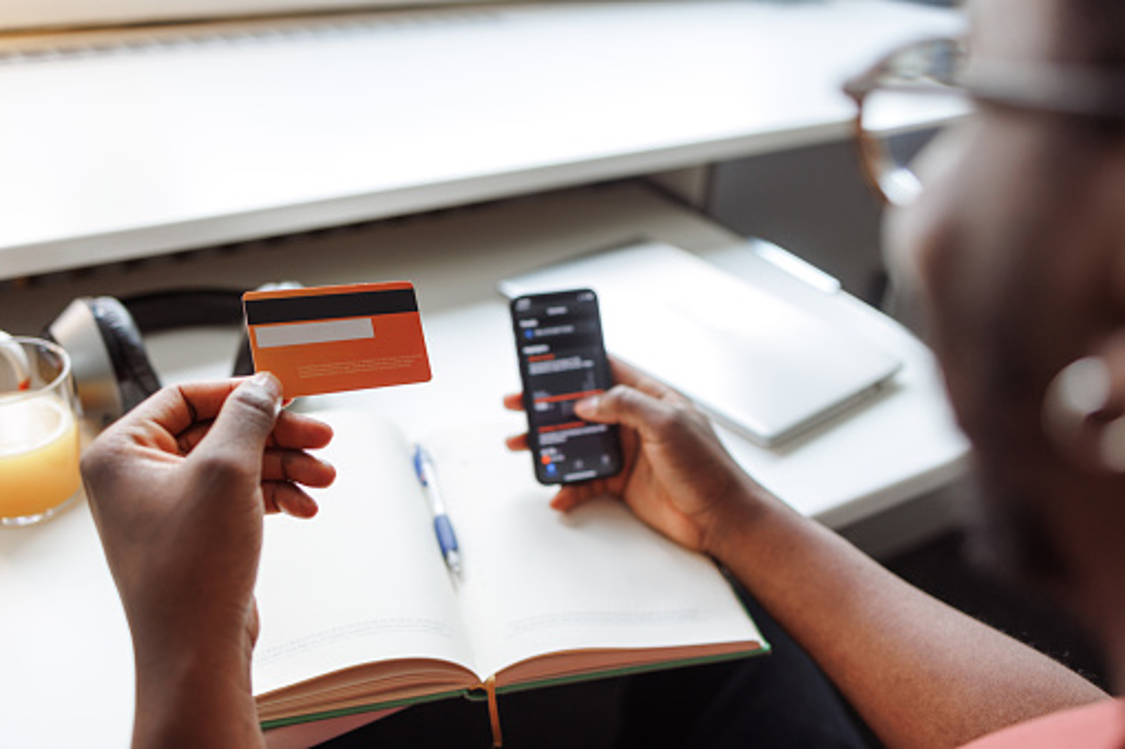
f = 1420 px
**Find out if the spot at pixel (197, 102) is farther than 77 cm from the camera**
yes

**Find out if the spot at pixel (277, 511) is farther than 60 cm from the camera**
yes

**Find out if the ballpoint pen at (438, 509) is farther than 50 cm from the camera**
yes

